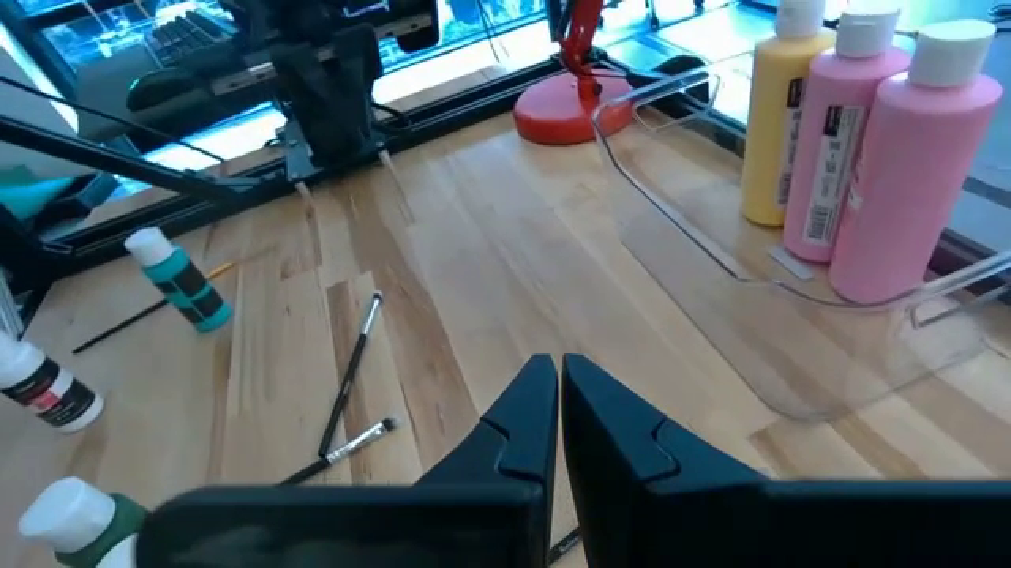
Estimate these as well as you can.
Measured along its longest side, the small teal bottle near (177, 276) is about 104 millimetres.
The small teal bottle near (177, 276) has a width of 32 millimetres.
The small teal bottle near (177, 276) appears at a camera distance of 425 millimetres.
